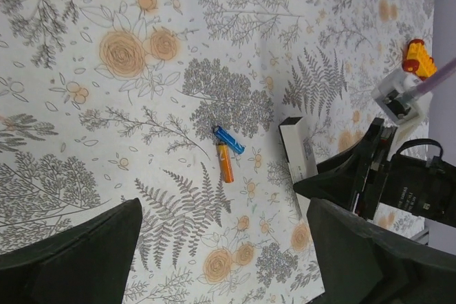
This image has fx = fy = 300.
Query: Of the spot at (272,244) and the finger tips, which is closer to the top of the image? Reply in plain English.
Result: The finger tips are nearer the top of the image than the spot at (272,244).
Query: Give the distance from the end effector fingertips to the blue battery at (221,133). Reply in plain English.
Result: Straight-line range from the fingertips to the blue battery at (221,133): 174 mm.
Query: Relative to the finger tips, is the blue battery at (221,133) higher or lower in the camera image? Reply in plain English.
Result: In the camera image, the blue battery at (221,133) appears higher than the finger tips.
